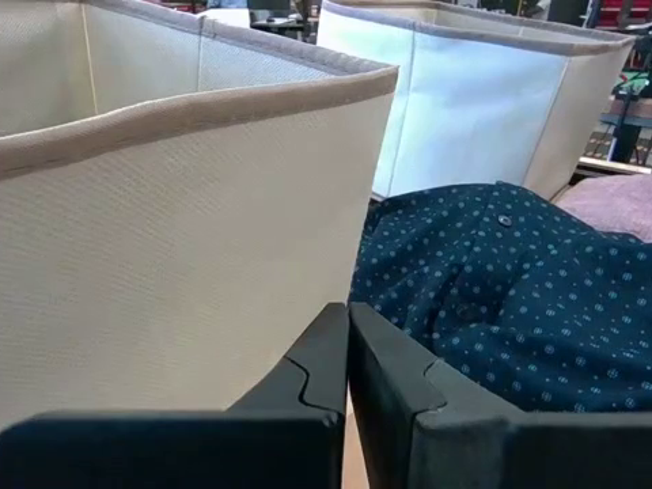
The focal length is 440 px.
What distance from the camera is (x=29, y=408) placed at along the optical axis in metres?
0.101

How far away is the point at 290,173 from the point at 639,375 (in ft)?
0.740

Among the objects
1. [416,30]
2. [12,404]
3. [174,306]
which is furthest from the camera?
[416,30]

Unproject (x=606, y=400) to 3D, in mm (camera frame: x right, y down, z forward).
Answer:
(147, 81, 232)

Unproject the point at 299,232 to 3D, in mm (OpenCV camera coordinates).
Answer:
(-10, -4, 159)

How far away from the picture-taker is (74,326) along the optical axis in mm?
101

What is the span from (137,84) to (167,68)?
40 millimetres

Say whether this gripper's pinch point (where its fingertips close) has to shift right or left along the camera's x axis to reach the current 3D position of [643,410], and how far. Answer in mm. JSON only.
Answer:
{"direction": "right", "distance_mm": 157}

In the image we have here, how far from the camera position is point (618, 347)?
0.253 meters

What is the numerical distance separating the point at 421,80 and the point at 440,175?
0.334 feet

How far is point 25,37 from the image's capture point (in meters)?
0.293

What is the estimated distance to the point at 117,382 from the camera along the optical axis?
11.8 centimetres

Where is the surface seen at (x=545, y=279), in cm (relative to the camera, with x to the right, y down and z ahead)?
(14.7, 2.3, 29.8)

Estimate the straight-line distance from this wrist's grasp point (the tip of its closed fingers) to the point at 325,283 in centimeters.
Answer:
8.1

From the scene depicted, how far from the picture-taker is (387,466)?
72 millimetres

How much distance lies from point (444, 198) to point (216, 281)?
0.982 ft

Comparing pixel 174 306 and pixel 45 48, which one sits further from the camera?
pixel 45 48

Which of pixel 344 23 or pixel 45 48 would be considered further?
pixel 344 23

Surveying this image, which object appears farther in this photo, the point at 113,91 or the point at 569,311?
the point at 113,91

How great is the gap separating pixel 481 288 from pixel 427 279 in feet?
0.123

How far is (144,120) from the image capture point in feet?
0.303

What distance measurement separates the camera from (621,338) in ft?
0.852

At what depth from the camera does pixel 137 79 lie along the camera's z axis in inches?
12.17

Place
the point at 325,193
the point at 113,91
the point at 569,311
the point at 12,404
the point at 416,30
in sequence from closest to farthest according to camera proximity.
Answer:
the point at 12,404
the point at 325,193
the point at 569,311
the point at 113,91
the point at 416,30

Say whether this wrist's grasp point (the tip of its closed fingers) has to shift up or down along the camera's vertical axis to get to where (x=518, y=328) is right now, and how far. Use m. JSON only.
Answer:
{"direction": "down", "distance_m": 0.031}

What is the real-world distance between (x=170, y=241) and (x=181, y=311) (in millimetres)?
25

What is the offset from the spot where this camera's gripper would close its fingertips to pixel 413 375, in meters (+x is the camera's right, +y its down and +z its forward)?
(0.008, 0.000, -0.041)
